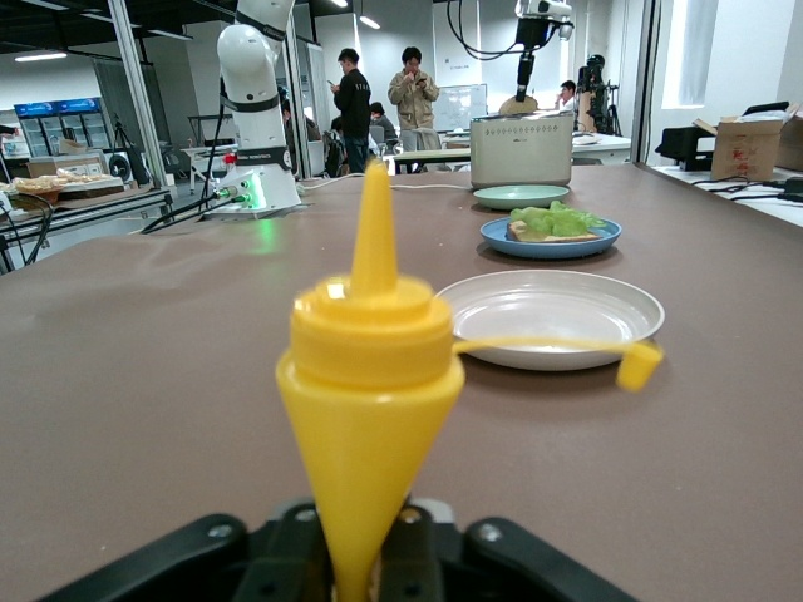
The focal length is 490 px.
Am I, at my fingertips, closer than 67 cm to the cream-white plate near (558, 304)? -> Yes.
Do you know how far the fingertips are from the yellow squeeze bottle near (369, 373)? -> roughly 3.1 in
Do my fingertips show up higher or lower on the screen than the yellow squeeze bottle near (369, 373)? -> Lower.
